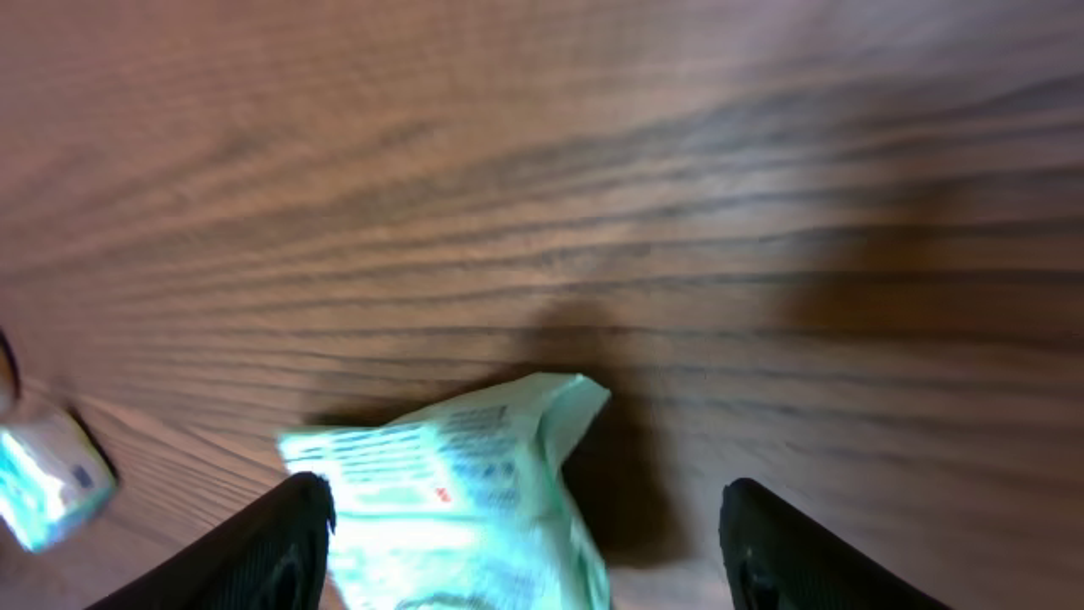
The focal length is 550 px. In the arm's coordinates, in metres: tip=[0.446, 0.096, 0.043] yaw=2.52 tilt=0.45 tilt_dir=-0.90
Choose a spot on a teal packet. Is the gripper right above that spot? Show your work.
Teal packet: at (461, 532)
Spot straight below the gripper: (622, 387)
Offset right in the picture ~ -0.037 m
Offset up in the picture ~ -0.043 m
Picture right, in the arm's axes = (cos(yaw), sin(yaw)) = (cos(2.52), sin(2.52)) = (-0.813, 0.582)
Picture up, in the arm's axes = (-sin(yaw), cos(yaw)) = (-0.582, -0.813)
Move = offset right * picture right + offset up * picture up = -0.037 * (-0.813, 0.582) + (-0.043) * (-0.582, -0.813) = (0.055, 0.013) m
New position = tip + move = (0.446, 0.096) + (0.055, 0.013) = (0.501, 0.109) m
Distance to move = sqrt(0.055**2 + 0.013**2) = 0.057 m
Lined up (within 0.02 m)? 0.057 >= 0.02, so no
